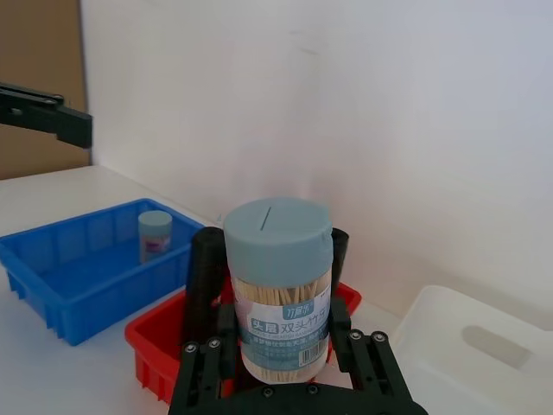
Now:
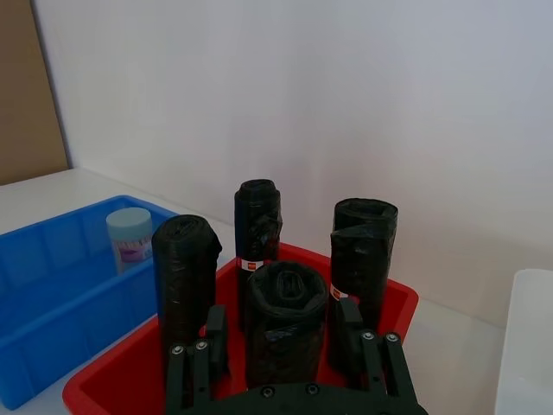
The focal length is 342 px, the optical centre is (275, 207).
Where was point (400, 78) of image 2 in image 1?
[367, 141]
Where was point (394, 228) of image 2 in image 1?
[345, 249]
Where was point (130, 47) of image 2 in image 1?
[163, 77]
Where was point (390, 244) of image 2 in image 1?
[342, 259]
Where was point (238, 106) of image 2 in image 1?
[246, 139]
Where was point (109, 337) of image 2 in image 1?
[137, 306]
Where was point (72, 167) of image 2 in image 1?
[92, 164]
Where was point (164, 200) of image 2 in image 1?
[173, 202]
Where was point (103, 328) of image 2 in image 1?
[135, 298]
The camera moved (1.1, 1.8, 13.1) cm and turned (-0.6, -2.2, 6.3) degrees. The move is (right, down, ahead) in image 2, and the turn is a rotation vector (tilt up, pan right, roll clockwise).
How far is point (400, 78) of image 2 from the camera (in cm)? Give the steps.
In image 1: (367, 141)
Lens distortion: small
Without the rotation = (367, 141) rotated by (0.6, 2.2, -6.3) degrees = (373, 126)
Shift in y = 126 - 78 = 48 px
Pixels from centre = 126 - 207 = -81 px
Depth = (focal length · move down - pixels from centre · move ahead) / shift = (342 · 1.8 - (-81) · 13.1) / 48 = (615.6 - (-1061.1)) / 48 = 1676.7 / 48 = 34.9 cm
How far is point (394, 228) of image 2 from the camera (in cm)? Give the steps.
In image 1: (345, 249)
Lens distortion: small
Without the rotation = (345, 249) rotated by (0.6, 2.2, -6.3) degrees = (363, 237)
Shift in x = 363 - 394 = -31 px
Pixels from centre = 363 - 275 = 88 px
Depth = (focal length · move right - pixels from centre · move ahead) / shift = (342 · 1.1 - 88 · 13.1) / (-31) = (376.2 - 1152.8) / (-31) = -776.6 / (-31) = 25.1 cm
